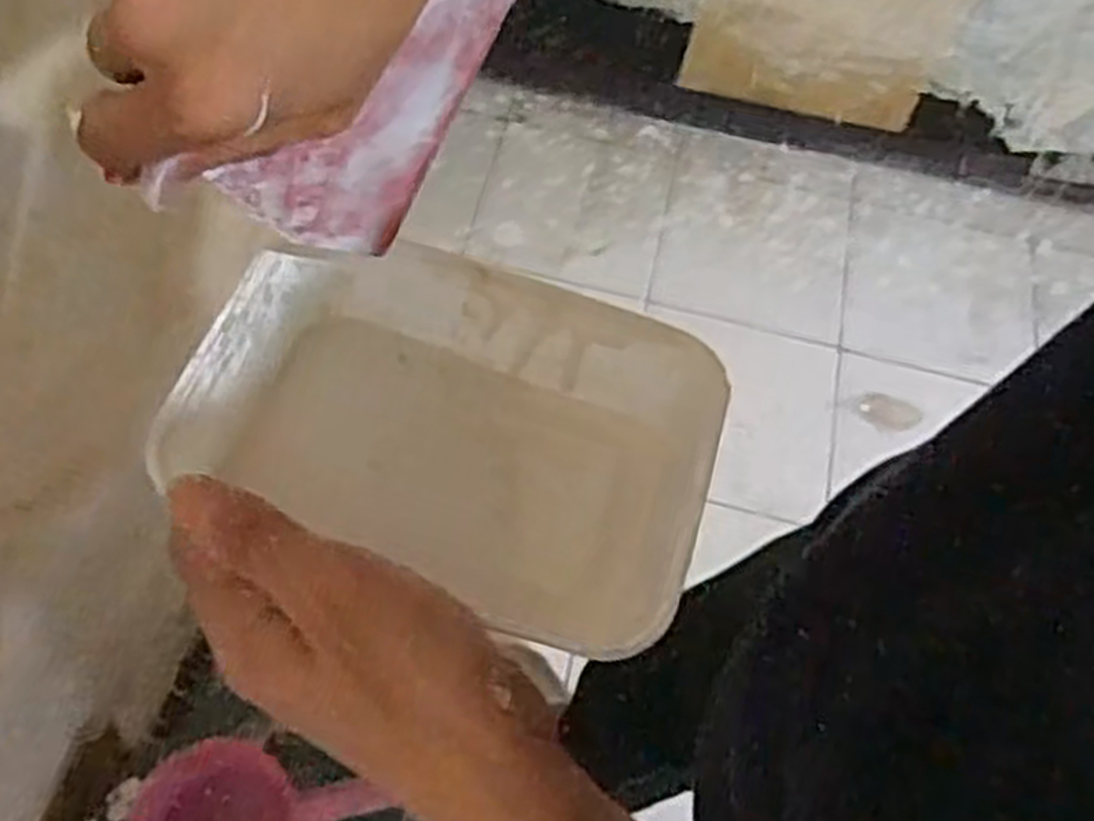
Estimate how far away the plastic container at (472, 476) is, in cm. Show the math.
Edge pixels: (197, 346), (700, 520)
Real size ≈ 18.4 cm
Size in the image = sqrt((700 - 197)^2 + (520 - 346)^2) = 532 px
Focal length ≈ 1070 px
Depth = focal length * real size / size in the image = 1070 * 18.4 / 532 = 37.0 cm
